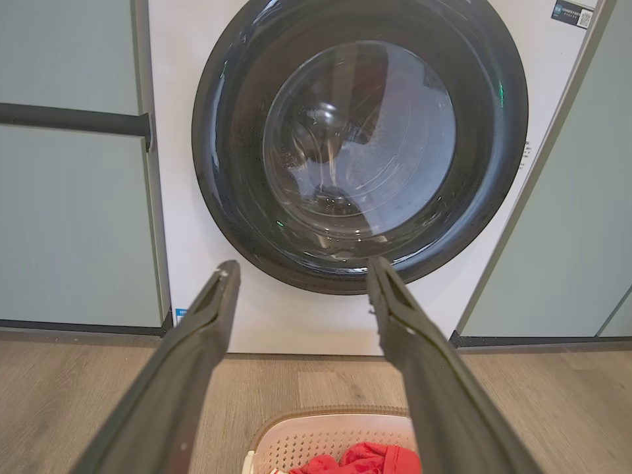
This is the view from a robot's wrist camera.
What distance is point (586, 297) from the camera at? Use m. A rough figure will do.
roughly 0.76 m
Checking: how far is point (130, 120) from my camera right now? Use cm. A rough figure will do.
roughly 45 cm
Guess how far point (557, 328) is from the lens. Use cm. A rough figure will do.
roughly 80 cm
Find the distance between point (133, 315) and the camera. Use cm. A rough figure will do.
roughly 63 cm
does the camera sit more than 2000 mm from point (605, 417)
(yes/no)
no
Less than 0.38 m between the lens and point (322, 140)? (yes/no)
no
